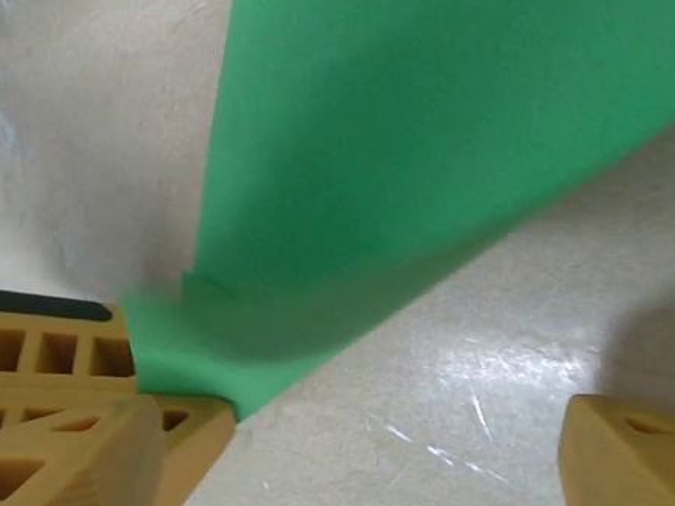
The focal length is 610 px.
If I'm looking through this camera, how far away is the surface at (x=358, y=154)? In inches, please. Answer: Around 4.4 inches.
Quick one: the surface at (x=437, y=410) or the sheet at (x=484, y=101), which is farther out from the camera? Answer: The surface at (x=437, y=410).
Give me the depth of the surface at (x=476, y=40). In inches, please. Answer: Around 3.5 inches.
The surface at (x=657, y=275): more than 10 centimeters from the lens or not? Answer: No.
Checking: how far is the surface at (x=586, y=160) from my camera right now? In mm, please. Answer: Around 86 millimeters.
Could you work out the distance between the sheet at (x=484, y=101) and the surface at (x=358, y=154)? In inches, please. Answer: Around 1.1 inches.
